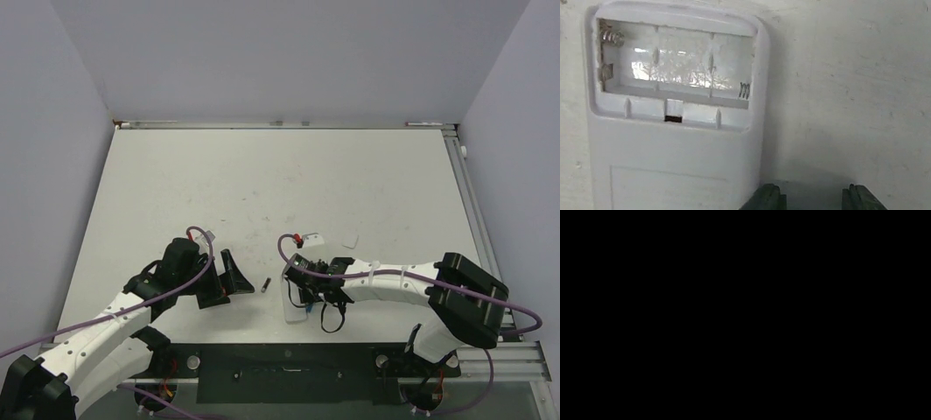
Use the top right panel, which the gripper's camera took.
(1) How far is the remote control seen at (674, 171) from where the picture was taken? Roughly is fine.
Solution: Approximately 13 centimeters
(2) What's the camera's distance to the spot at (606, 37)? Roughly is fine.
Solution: Approximately 14 centimeters
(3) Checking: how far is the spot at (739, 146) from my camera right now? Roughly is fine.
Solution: Approximately 13 centimeters
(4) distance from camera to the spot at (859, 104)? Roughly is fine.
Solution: Approximately 13 centimeters
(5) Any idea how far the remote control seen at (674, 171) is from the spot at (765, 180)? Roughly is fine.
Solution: Approximately 3 centimeters
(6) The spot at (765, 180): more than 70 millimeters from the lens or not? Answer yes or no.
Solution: Yes
